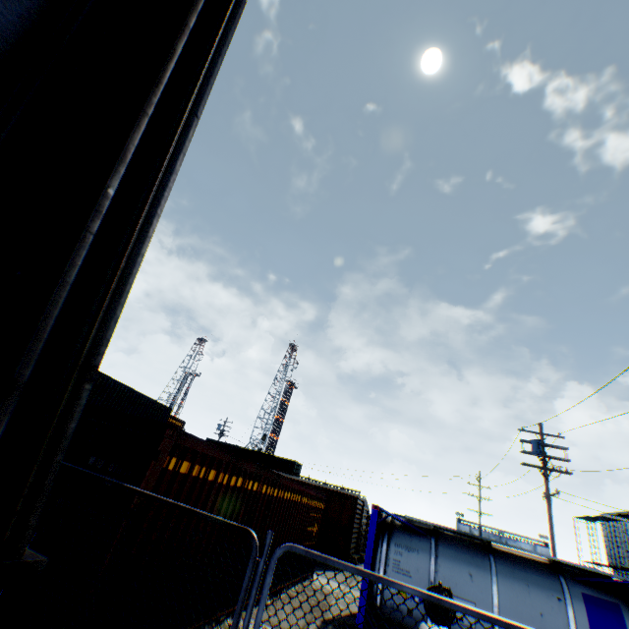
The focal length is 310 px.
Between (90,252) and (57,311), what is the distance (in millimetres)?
376

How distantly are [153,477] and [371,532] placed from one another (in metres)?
7.65

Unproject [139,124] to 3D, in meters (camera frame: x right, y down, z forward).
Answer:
(-1.16, -1.25, 2.07)

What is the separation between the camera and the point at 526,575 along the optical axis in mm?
8297

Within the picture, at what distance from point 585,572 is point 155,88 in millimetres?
13442

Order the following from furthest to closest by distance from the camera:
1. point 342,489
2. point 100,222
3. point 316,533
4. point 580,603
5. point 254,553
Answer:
point 342,489
point 316,533
point 580,603
point 254,553
point 100,222

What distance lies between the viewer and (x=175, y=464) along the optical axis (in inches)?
191

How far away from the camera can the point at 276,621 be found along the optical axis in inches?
295

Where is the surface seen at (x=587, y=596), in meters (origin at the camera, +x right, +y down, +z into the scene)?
(6.80, 7.02, 7.84)

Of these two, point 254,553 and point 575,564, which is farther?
point 575,564

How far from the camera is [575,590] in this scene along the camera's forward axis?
795 centimetres

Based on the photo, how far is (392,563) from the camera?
29.2ft

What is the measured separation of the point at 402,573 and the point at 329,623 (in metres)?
2.32

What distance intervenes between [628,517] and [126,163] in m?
44.0

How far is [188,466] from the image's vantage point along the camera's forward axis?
517cm

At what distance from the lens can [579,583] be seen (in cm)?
808

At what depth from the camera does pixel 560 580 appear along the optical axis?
26.8ft

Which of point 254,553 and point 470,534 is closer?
point 254,553

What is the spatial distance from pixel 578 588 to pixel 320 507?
8.47m

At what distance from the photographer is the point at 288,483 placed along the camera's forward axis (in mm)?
9461

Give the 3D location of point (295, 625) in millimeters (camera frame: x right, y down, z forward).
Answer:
(-463, 7515, 7598)

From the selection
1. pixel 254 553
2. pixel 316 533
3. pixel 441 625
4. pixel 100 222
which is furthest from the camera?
pixel 316 533

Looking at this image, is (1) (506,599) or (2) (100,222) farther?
(1) (506,599)
